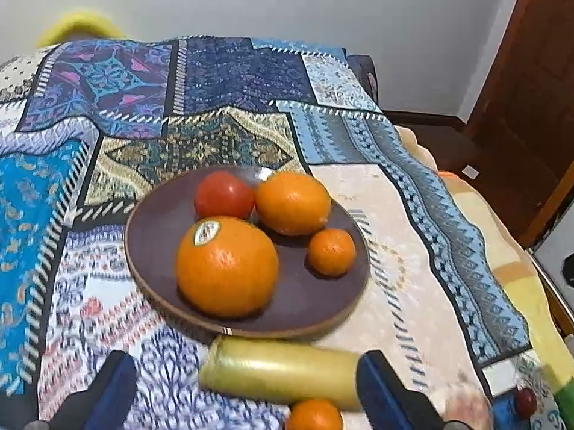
Tell me how far it is between the brown plate at (151,245) and the little mandarin at (332,251). Use cm. Format: JSON
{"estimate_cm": 13.6}
Tell me how far it is between the small mandarin at (314,426) and the red tomato at (223,196). Use cm. Format: JSON
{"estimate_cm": 17.8}
Would you mind estimating how wide the little mandarin at (332,251) is, in cm? Format: JSON
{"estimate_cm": 3.9}
How far does the red tomato at (223,196) lie from the point of view of this shot, in cm? Format: JSON
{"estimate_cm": 28.3}
